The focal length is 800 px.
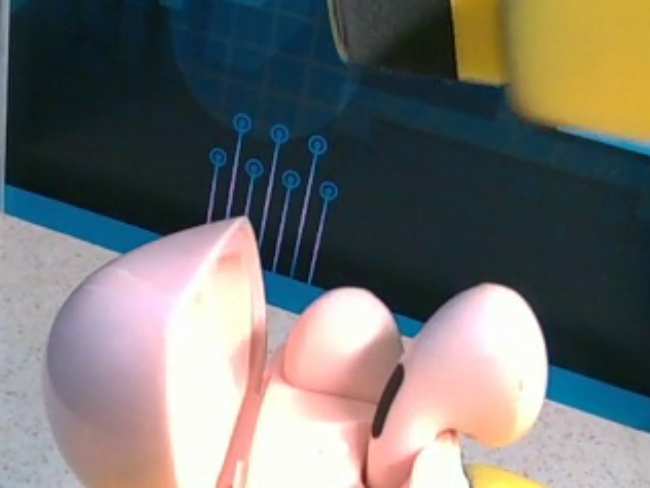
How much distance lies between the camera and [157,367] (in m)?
0.061

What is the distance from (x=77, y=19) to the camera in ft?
2.443

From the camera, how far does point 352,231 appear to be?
733mm

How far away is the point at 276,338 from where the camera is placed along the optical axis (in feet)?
2.141

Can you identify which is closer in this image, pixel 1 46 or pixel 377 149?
pixel 377 149

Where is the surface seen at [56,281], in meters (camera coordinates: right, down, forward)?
(-0.225, 0.031, 0.676)

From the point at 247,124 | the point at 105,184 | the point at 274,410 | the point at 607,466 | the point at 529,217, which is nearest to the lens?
the point at 274,410

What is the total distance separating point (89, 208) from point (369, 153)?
0.307 meters

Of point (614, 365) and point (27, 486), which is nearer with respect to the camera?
point (27, 486)

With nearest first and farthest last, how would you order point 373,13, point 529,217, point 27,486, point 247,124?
point 373,13, point 27,486, point 529,217, point 247,124

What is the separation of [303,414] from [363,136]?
2.066ft

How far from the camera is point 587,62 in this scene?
7.7cm

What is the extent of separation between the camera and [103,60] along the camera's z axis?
752 mm

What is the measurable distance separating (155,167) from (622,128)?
0.727 metres

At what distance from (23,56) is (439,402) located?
2.600ft

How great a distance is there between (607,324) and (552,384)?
0.230 feet

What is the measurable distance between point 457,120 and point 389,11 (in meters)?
0.564

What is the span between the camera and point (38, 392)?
54.8 cm

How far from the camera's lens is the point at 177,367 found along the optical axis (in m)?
0.062

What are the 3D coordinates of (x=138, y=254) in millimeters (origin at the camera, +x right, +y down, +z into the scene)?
(-17, 1, 74)

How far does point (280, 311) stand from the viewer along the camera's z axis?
0.692 meters

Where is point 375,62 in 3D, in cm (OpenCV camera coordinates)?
(0.7, -2.7, 11.7)

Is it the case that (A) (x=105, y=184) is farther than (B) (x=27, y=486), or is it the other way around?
(A) (x=105, y=184)
